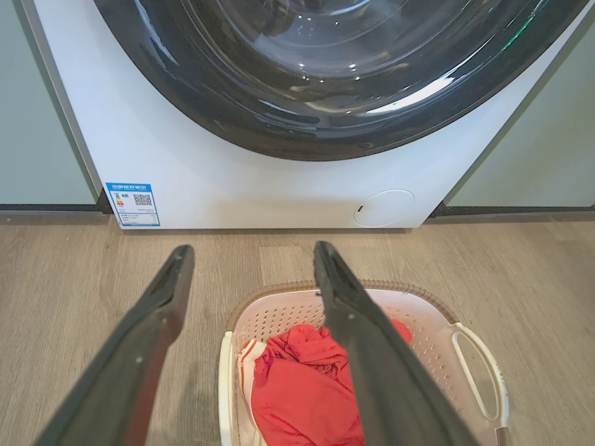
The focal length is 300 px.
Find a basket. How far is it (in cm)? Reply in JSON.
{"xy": [281, 307], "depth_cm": 40.8}
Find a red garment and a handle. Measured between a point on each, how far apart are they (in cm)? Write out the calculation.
Red garment: pixel (303, 403), depth ≈ 37.5 cm
Handle: pixel (460, 330), depth ≈ 36.5 cm
Offset across the image ≈ 21.3 cm
Depth offset = 37.5 - 36.5 = 1.0 cm
Total distance = √(offset across the image² + depth offset²) = √(21.3² + 1.0²) = 21.3 cm
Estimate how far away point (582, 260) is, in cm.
68.5
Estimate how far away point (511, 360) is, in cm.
50.9
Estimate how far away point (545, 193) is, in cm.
62.3
